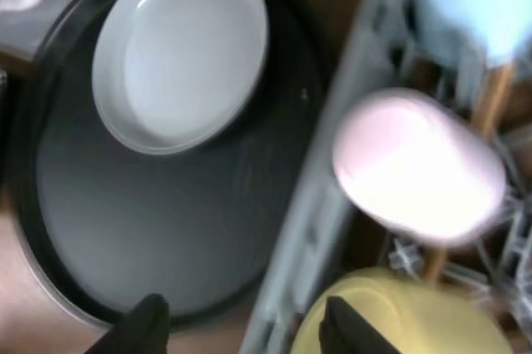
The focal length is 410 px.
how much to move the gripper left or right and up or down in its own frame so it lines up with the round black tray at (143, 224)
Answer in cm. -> In the gripper frame, pointing the fingers straight at the round black tray at (143, 224) calls for a shift of 9.2 cm left and 13.2 cm down.
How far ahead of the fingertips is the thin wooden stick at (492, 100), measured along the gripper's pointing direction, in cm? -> That'd be 16.8 cm.
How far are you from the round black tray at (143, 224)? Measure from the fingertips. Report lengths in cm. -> About 29.3 cm from the round black tray at (143, 224).
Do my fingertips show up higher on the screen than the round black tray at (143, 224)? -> No.
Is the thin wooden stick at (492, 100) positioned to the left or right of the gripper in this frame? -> Right, no doubt.
